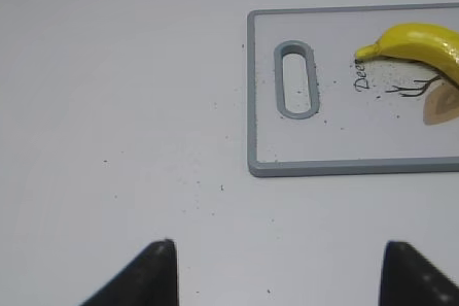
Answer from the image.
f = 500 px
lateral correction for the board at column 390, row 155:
Right
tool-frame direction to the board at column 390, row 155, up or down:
Down
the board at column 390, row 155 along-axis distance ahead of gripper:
0.299 m
